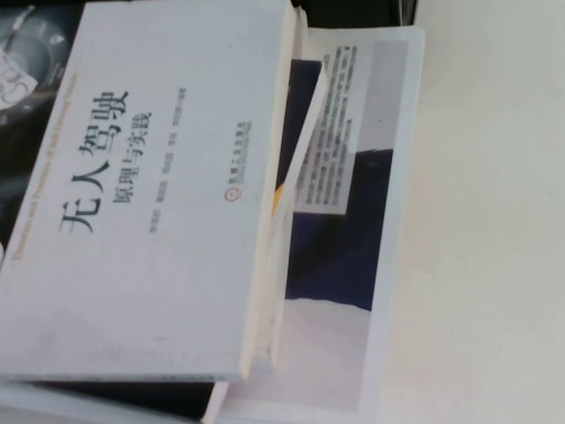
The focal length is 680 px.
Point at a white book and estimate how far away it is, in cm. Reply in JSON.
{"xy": [136, 254], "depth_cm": 27.7}
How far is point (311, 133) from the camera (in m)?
0.332
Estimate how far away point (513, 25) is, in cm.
43.5
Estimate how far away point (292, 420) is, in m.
0.276
